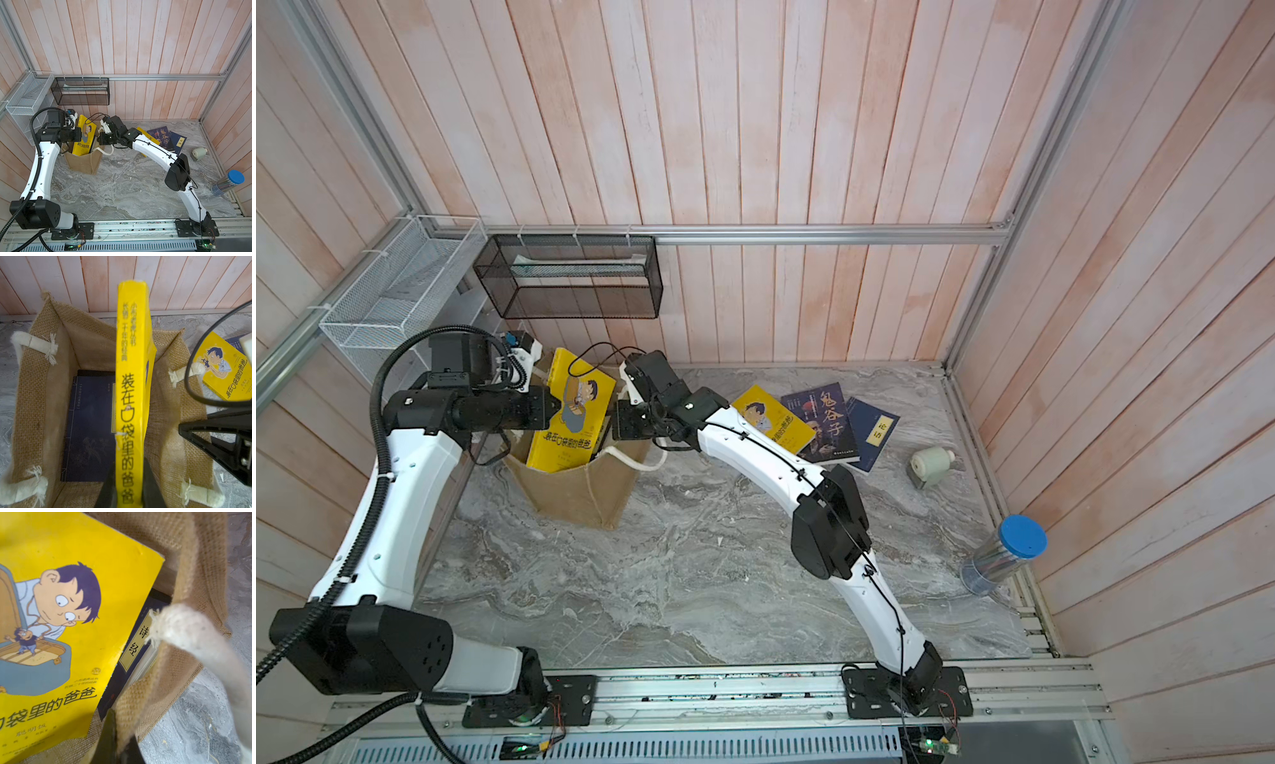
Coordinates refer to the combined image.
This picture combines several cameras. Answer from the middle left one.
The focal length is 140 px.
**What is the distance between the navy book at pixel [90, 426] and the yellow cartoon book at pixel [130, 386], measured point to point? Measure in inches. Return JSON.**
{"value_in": 9.3}

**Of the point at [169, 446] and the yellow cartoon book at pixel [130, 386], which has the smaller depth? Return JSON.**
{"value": "yellow cartoon book at pixel [130, 386]"}

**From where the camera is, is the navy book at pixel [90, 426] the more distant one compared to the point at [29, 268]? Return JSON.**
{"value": false}

